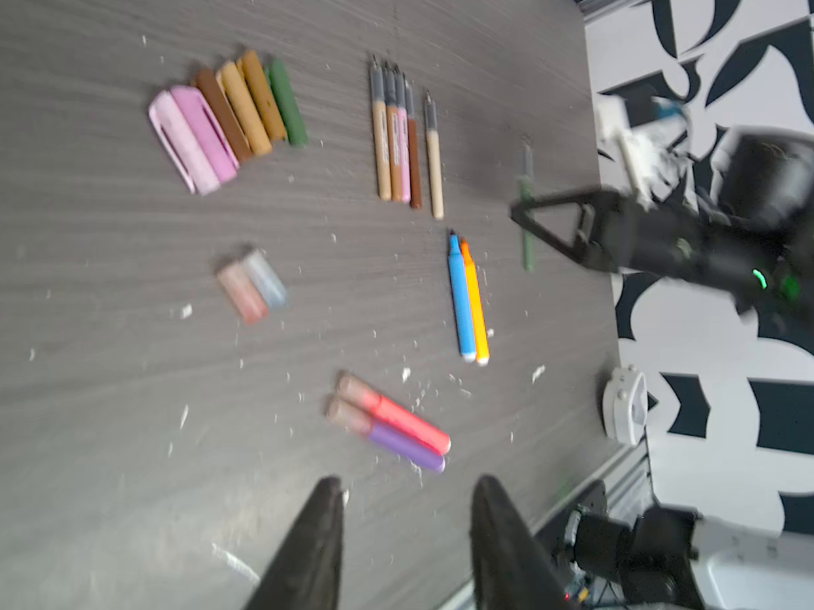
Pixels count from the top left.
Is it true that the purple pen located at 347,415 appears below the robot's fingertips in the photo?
No.
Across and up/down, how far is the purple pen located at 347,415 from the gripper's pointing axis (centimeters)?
Left by 4.0 cm / down by 15.8 cm.
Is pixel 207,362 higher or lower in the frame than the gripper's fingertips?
Higher.
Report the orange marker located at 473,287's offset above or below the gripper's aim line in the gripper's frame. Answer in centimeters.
Down by 14.2 cm.
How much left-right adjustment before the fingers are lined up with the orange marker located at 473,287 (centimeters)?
Right by 7.6 cm.
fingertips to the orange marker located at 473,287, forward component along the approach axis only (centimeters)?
Roughly 32.7 cm.
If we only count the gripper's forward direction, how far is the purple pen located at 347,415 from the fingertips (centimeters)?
Roughly 18.1 cm.
